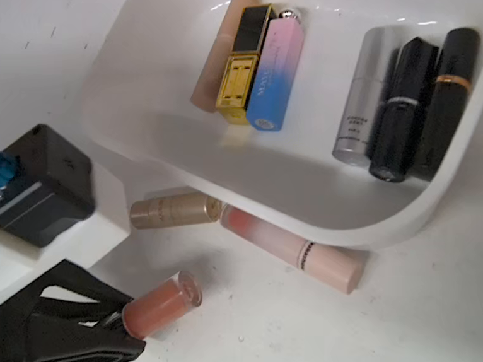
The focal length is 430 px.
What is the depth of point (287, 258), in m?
0.245
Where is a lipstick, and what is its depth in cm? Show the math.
Location: (459, 50)
Edge pixels: (421, 178), (469, 28)
Span in pixels = √((469 - 421)² + (178 - 28)²) = 157 px
Physical span ≈ 8.3 cm
Depth = focal length · physical span / span in pixels = 430 · 8.3 / 157 = 22.7 cm
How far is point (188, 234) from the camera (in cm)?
29.5
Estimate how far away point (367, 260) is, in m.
0.238
